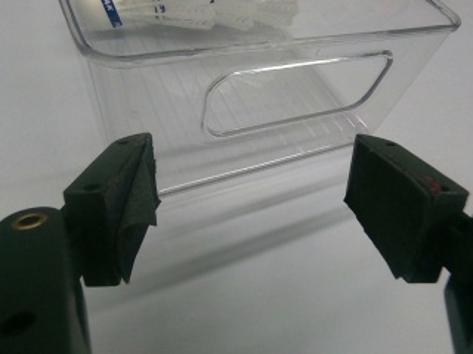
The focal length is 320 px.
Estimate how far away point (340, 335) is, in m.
0.130
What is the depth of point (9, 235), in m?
0.067
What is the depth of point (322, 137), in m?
0.193
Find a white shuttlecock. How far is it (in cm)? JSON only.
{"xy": [194, 15], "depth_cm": 24.2}
